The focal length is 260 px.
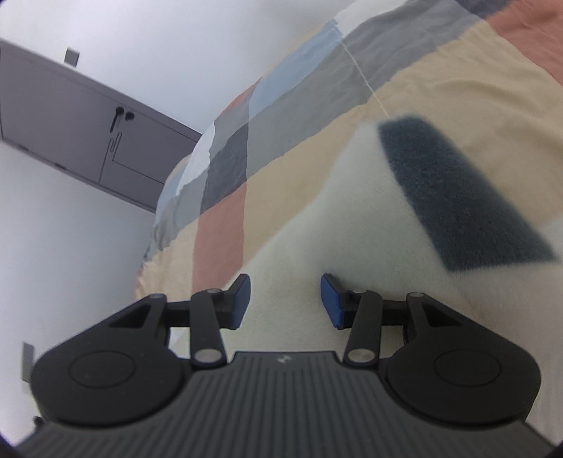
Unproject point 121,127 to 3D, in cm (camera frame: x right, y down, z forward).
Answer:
(-97.6, -56.5, 127.7)

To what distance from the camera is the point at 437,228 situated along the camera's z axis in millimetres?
157

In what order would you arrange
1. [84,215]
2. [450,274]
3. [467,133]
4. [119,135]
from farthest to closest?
[84,215], [119,135], [467,133], [450,274]

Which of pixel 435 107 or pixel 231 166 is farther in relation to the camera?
pixel 231 166

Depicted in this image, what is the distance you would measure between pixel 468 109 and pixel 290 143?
0.888 ft

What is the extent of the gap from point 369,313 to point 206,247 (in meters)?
0.465

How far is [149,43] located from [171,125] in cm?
51.5

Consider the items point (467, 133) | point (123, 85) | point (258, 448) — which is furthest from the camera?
point (123, 85)

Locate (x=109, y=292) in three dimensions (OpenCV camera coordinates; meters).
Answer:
(-1.285, 0.508, 1.558)

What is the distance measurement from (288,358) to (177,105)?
1433mm

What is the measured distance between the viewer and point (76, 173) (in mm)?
1573

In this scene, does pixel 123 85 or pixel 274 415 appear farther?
pixel 123 85

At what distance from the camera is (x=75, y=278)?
1.409 metres

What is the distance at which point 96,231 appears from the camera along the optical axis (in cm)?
164.6

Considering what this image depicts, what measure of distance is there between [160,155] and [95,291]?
42.28 inches

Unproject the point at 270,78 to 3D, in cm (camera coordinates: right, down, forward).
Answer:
(-3.9, -35.4, 58.3)

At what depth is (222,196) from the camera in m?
0.532

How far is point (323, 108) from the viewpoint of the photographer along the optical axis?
364mm

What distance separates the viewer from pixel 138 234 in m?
1.884

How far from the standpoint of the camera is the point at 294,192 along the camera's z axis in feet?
1.150

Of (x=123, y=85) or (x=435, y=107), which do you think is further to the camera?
(x=123, y=85)

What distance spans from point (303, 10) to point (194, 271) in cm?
101.8

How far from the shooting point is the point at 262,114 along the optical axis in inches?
20.90
